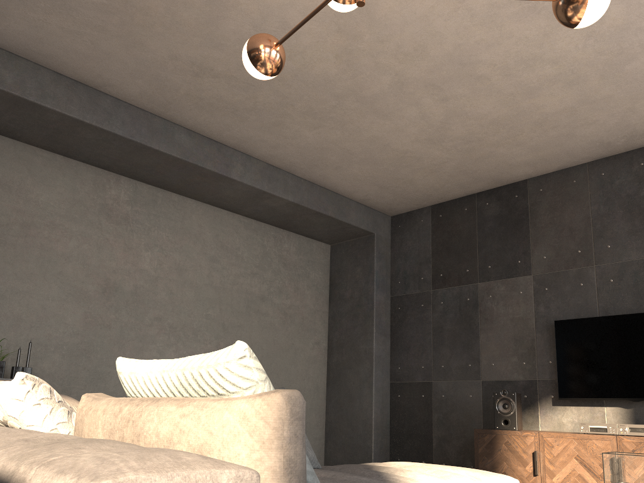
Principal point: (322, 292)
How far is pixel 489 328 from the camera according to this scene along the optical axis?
5.69 m

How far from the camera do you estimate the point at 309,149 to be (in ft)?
17.1

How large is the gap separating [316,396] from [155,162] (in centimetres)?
327

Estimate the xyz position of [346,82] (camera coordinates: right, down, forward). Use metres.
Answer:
(0.18, -1.56, 4.12)

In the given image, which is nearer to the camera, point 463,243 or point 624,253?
point 624,253

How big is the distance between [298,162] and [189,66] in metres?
1.68

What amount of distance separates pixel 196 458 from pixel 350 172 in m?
5.12

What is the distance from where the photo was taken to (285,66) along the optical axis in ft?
13.0

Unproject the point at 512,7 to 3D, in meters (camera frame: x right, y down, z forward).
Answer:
(1.14, -1.70, 3.32)

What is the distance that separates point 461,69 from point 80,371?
151 inches

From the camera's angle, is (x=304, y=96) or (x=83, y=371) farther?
(x=83, y=371)

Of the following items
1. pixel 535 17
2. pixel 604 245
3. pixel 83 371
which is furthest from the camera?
pixel 604 245

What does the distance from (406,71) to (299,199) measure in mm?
2082

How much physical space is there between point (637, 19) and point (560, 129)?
1.35 metres

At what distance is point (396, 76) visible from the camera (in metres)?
4.03

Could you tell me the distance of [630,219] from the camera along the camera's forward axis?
4.92 m

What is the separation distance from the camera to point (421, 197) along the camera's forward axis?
247 inches

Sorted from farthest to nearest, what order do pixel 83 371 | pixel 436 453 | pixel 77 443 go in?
pixel 436 453 > pixel 83 371 > pixel 77 443

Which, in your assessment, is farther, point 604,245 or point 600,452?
point 604,245

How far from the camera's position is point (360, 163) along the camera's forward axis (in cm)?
547

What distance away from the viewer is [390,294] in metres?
6.68

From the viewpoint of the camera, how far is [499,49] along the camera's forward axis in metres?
3.71

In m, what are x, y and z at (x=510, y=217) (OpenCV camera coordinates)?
(1.95, -0.78, 5.75)
